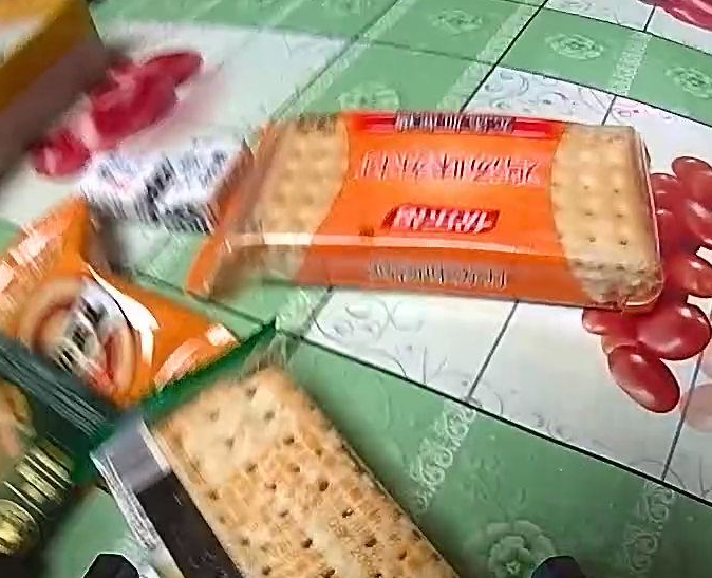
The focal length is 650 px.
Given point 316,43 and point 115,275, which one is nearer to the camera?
point 115,275

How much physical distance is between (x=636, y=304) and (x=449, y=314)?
48mm

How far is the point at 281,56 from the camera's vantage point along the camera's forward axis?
0.260 m

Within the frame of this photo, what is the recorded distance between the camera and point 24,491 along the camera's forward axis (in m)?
0.134

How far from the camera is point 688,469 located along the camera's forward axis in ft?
0.429

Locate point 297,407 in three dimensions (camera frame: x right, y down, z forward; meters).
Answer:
(-0.012, 0.025, 0.135)

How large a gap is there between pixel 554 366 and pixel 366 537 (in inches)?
2.61

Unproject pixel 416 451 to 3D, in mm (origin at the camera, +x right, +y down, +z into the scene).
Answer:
(14, 37, 143)

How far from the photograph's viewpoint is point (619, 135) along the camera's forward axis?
6.79 inches

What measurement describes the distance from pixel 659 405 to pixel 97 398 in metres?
0.136

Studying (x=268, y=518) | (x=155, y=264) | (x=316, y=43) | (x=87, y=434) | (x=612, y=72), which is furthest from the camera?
(x=316, y=43)

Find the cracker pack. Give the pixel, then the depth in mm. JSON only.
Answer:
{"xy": [322, 571], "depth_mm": 110}

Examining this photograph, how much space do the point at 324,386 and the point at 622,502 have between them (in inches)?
2.99

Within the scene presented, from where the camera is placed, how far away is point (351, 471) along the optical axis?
12.3cm

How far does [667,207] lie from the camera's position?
0.180 metres

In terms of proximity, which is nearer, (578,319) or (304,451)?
(304,451)

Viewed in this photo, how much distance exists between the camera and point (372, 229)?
0.158 m

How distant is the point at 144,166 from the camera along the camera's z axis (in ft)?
0.661
